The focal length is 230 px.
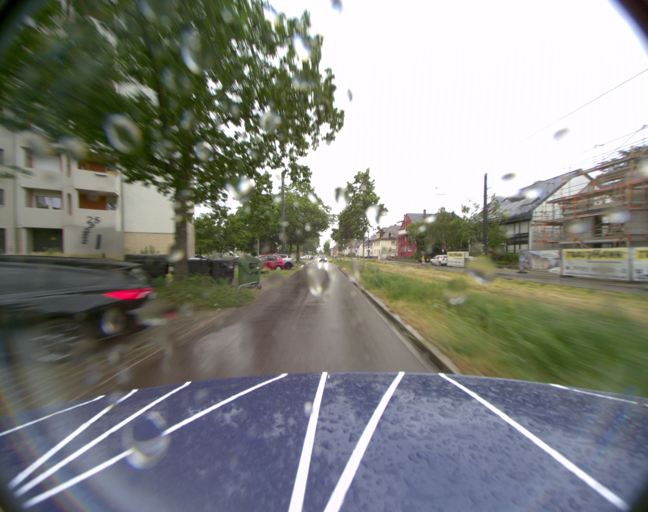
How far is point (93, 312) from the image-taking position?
3.30m

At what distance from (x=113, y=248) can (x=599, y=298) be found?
28.3 meters

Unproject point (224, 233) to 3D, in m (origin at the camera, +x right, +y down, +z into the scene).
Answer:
(-11.57, -2.94, 26.24)

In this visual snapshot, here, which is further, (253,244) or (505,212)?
(253,244)

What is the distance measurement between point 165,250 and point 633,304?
26547mm

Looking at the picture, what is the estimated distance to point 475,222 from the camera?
100 ft

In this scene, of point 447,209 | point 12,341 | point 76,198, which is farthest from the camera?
point 447,209

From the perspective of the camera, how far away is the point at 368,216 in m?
15.4

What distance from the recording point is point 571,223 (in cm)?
2304

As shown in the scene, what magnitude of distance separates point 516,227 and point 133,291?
37.9m

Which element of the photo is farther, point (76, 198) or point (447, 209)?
point (447, 209)

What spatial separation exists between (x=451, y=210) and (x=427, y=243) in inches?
576

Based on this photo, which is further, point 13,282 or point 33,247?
point 33,247

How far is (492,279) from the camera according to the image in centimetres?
1388

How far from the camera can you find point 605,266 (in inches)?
515

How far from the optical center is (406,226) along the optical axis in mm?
60678

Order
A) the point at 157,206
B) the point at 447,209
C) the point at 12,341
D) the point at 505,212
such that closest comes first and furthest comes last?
the point at 12,341 → the point at 157,206 → the point at 505,212 → the point at 447,209

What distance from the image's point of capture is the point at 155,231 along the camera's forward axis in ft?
62.4

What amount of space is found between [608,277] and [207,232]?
103ft

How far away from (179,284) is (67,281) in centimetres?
379

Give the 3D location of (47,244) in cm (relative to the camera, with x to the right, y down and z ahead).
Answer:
(-1959, -102, 1607)

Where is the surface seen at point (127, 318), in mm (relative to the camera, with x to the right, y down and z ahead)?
(-3098, 937, 3568)

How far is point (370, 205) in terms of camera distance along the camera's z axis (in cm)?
1571
